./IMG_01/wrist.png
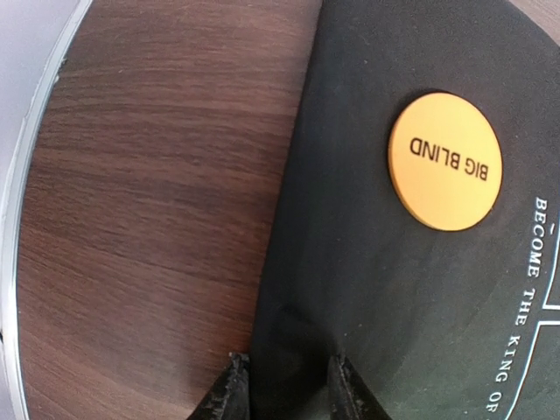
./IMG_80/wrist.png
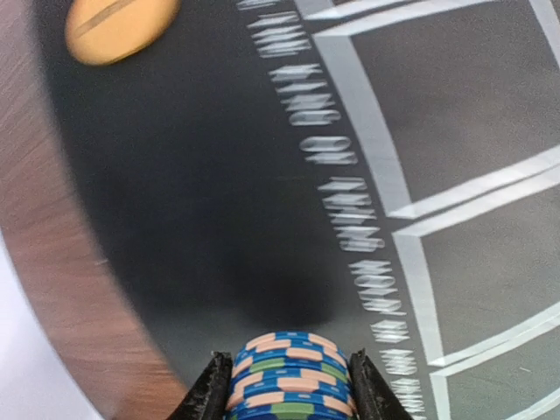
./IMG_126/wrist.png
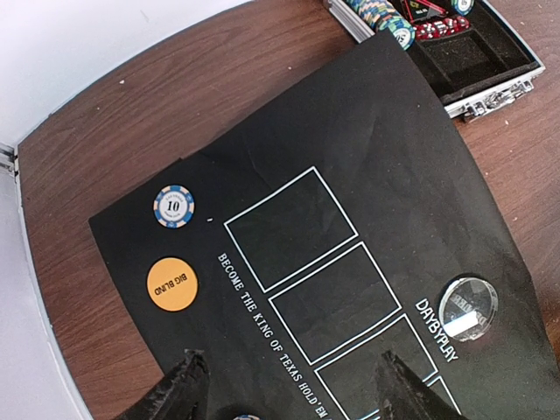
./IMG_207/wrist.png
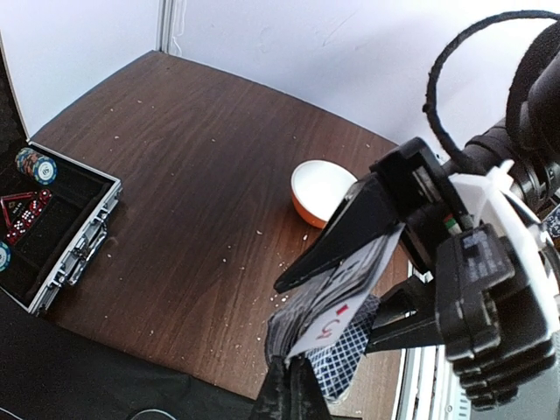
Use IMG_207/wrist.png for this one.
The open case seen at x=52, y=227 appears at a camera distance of 29.9 cm.
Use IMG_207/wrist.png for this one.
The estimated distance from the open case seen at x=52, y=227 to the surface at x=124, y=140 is 19.8 cm.
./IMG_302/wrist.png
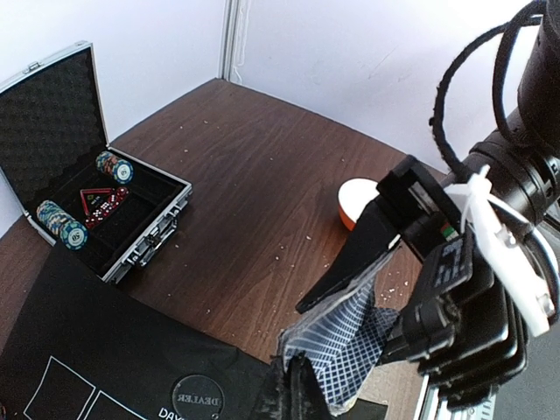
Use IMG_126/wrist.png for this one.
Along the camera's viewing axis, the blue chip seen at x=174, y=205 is 26.2 cm out.
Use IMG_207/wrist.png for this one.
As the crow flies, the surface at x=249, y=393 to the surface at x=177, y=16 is 82.7 cm.
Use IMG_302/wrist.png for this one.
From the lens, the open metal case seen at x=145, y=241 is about 37.4 cm away.
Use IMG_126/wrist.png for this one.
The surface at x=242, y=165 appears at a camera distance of 26.3 cm.
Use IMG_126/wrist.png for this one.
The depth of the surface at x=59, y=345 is 25.1 cm.
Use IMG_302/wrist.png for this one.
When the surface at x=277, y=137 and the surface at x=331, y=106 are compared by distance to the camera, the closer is the surface at x=277, y=137.
